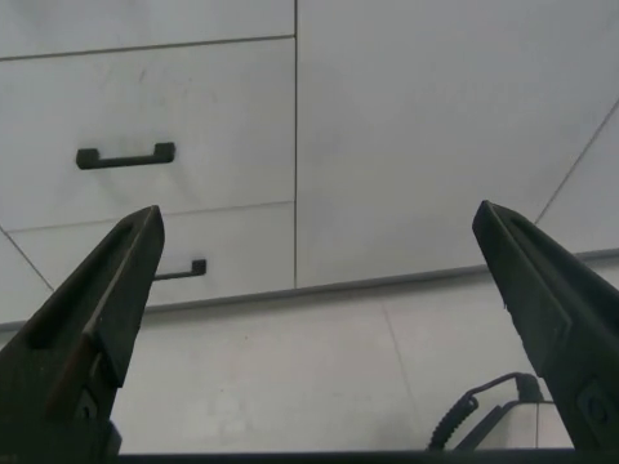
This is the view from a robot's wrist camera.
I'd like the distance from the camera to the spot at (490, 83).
18.2 in
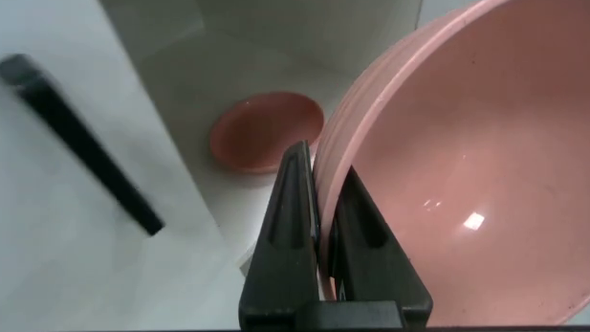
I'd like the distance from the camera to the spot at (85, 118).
5.6 in
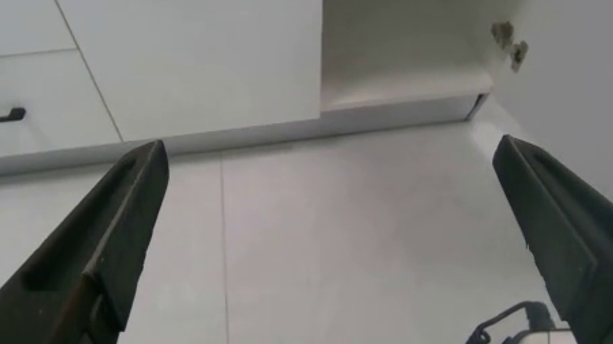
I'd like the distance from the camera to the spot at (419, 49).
38.9 in
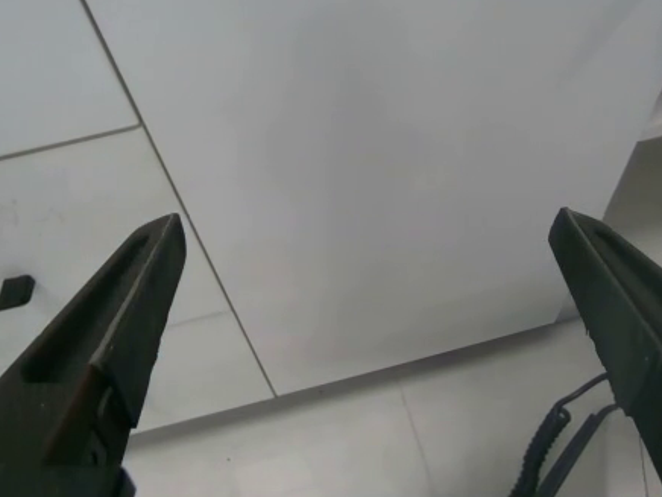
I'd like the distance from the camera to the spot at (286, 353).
22.0 in
